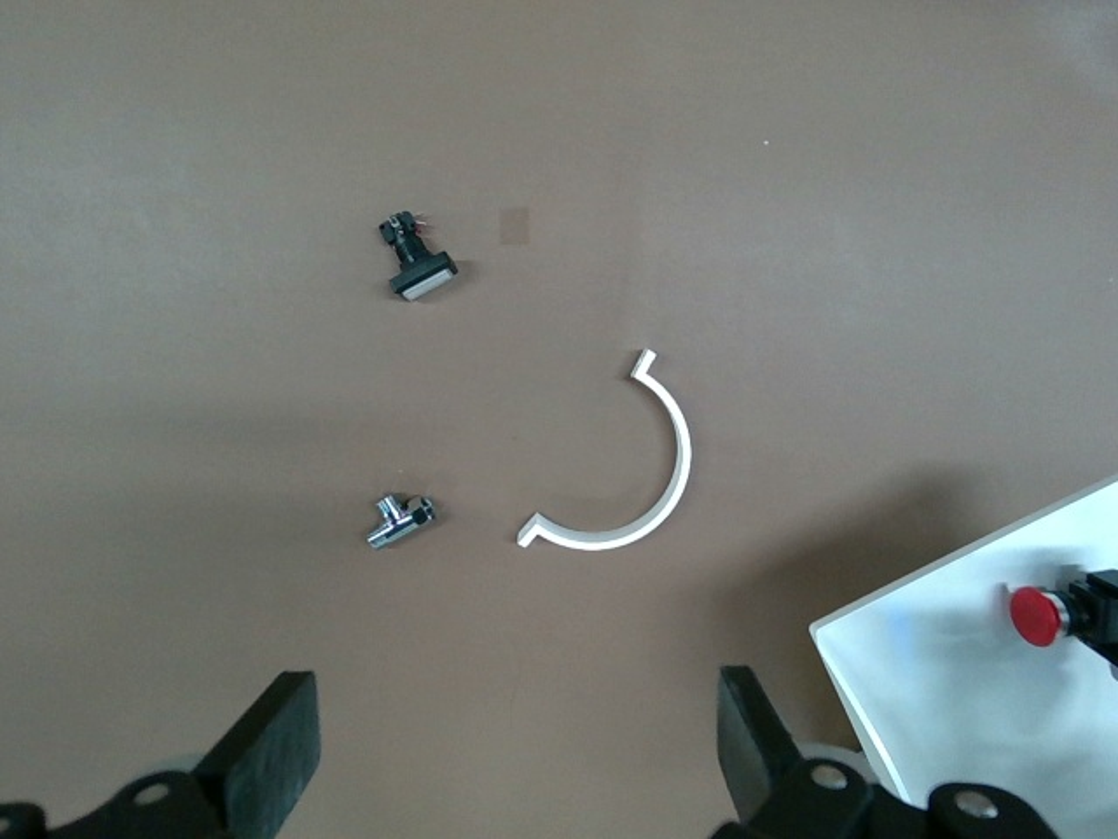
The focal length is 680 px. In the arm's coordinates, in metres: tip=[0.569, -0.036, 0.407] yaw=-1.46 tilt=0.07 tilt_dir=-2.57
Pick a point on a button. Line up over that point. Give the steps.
Button: pixel (1038, 614)
Where the gripper would land: (536, 426)
Gap right in the image ≈ 0.323 m
Gap up in the image ≈ -0.107 m
Image right, in the arm's axes = (cos(yaw), sin(yaw)) = (cos(-1.46), sin(-1.46)) = (0.111, -0.994)
Image up, in the arm's axes = (-sin(yaw), cos(yaw)) = (0.994, 0.111)
Move = gap right * image right + gap up * image up = 0.323 * (0.111, -0.994) + (-0.107) * (0.994, 0.111) = (-0.071, -0.333) m
New position = tip + move = (0.569, -0.036) + (-0.071, -0.333) = (0.498, -0.369) m
Distance to move = sqrt((-0.071)^2 + (-0.333)^2) = 0.340 m
Already lined up (within 0.02 m)? 0.340 >= 0.02, so no
